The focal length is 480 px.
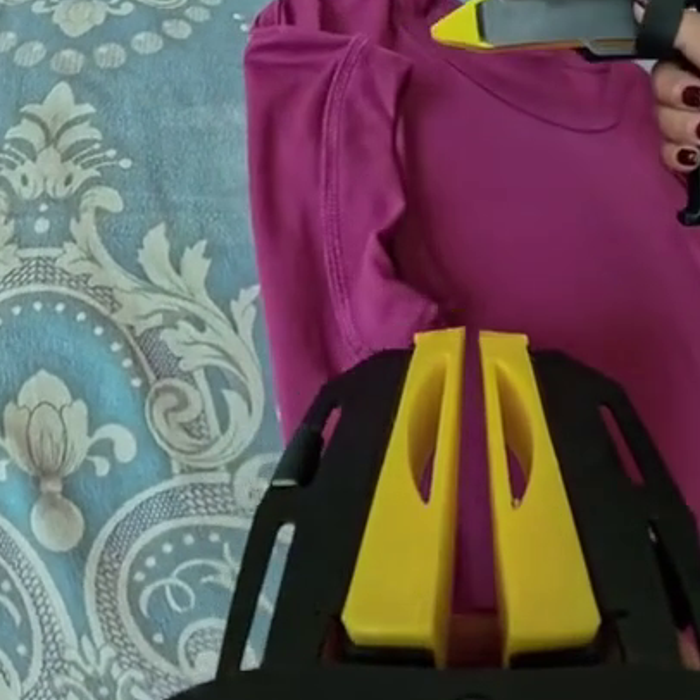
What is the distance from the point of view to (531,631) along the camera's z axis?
0.188 ft

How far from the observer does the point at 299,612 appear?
6.6cm

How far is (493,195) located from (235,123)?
0.181 metres

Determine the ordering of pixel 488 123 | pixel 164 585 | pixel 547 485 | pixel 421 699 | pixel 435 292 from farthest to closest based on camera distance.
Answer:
pixel 488 123
pixel 435 292
pixel 164 585
pixel 547 485
pixel 421 699

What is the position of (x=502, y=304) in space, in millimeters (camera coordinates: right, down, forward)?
(95, -29, 293)

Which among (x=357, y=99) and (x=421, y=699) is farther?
(x=357, y=99)

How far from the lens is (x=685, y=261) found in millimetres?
388

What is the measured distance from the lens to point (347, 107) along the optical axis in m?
0.287

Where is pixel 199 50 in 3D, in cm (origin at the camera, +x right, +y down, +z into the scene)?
(-11.1, -19.6, 28.9)

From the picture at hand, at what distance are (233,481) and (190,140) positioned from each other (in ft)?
0.617

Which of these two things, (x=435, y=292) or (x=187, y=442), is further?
(x=435, y=292)

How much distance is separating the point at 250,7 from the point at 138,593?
0.377m

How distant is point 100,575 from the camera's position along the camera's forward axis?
178 millimetres

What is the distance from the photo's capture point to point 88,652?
16.4 centimetres

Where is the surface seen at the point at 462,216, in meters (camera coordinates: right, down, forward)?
(0.072, -0.089, 0.307)

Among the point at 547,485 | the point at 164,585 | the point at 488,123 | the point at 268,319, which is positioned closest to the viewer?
the point at 547,485

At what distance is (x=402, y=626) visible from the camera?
2.42 inches

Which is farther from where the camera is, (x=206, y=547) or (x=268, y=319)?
(x=268, y=319)

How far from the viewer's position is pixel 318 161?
272mm

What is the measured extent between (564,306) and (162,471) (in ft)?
0.874

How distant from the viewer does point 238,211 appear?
0.259 meters

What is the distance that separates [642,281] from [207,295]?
13.11 inches

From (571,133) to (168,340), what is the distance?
1.253 ft
